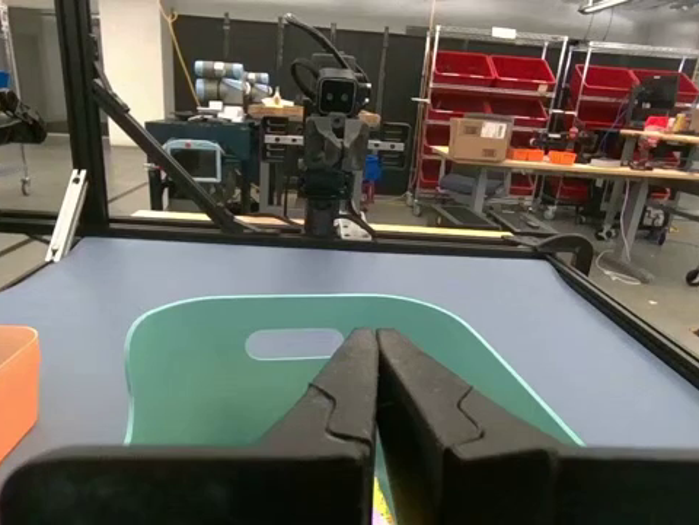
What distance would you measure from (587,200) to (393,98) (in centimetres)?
200.8

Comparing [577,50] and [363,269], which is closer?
[363,269]

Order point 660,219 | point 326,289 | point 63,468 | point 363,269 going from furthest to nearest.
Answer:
point 660,219 > point 363,269 > point 326,289 > point 63,468

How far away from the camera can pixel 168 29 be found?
14.893 feet

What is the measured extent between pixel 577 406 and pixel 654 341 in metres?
0.171

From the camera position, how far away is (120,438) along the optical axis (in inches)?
12.79

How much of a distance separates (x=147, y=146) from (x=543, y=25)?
4817 mm

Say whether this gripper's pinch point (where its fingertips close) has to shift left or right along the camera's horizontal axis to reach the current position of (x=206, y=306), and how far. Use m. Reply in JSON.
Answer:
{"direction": "left", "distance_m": 0.092}

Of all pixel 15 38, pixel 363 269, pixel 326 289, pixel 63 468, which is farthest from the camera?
pixel 15 38

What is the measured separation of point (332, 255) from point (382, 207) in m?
3.155

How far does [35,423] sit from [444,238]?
2.114 ft

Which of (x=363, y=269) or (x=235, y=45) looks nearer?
(x=363, y=269)

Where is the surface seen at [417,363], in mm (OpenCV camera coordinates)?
(12, 18, 85)

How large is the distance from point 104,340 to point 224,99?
256.6 centimetres

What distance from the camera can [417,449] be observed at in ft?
0.235

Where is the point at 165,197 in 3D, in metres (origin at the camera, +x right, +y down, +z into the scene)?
(-1.135, -0.398, 2.859)

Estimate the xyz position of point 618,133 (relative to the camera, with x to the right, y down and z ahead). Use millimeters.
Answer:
(2157, -1036, 3834)

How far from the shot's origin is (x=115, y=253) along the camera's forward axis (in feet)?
2.188

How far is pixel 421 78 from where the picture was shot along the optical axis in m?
4.427

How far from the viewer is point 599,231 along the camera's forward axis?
13.604ft

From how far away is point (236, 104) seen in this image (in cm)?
275.5

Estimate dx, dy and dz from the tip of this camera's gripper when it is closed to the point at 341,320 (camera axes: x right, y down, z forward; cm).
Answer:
(-1.2, 1.8, 18.9)

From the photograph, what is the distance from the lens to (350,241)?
2.473ft

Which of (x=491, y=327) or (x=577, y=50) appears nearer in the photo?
(x=491, y=327)

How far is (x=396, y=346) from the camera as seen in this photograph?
95mm

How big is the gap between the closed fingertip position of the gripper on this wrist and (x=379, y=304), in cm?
19.1

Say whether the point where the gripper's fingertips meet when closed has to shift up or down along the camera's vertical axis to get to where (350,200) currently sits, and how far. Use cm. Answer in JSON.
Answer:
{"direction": "up", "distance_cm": 11.9}
